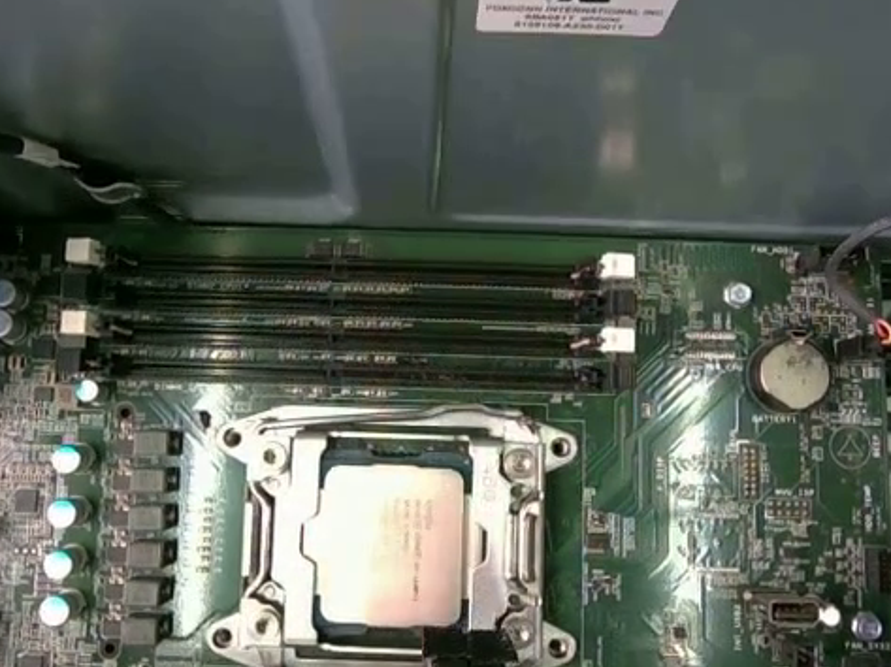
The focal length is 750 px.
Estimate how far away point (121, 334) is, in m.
0.212
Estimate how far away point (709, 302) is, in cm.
22.0
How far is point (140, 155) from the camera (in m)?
0.185
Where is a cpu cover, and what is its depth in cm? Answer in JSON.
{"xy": [272, 532], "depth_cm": 20.7}
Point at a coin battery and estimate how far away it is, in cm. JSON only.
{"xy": [793, 368], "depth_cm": 21.1}
